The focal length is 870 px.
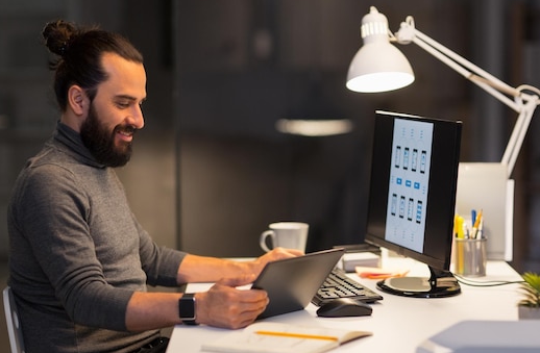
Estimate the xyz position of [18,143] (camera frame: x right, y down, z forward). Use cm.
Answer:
(-97, -13, 336)

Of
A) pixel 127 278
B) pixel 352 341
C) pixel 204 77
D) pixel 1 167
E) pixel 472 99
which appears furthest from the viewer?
pixel 472 99

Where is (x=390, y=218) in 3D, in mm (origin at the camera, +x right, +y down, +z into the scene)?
(304, 105, 2204)

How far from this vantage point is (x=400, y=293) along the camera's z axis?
2.05 meters

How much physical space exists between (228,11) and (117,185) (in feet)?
7.32

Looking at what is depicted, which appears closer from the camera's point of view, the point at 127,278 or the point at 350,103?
the point at 127,278

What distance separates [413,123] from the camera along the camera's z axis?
6.93ft

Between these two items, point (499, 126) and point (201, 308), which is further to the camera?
point (499, 126)

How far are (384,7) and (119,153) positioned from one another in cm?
271

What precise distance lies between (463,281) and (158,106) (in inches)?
91.3

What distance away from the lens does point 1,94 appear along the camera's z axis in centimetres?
328

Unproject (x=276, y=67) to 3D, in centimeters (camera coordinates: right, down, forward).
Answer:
(3, -53, 426)

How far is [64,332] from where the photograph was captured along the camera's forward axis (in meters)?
1.92

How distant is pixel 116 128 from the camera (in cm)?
210

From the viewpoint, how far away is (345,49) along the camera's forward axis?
4.33 m

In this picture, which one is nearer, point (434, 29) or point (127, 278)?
point (127, 278)

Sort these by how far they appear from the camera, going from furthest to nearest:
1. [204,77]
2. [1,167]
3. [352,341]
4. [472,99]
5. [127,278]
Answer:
1. [472,99]
2. [204,77]
3. [1,167]
4. [127,278]
5. [352,341]

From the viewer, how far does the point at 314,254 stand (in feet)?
5.92

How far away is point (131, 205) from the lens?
408 centimetres

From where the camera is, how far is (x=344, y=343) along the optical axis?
164 cm

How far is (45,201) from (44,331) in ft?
0.97

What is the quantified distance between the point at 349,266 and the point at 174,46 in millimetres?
2127

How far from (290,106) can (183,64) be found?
0.56 meters
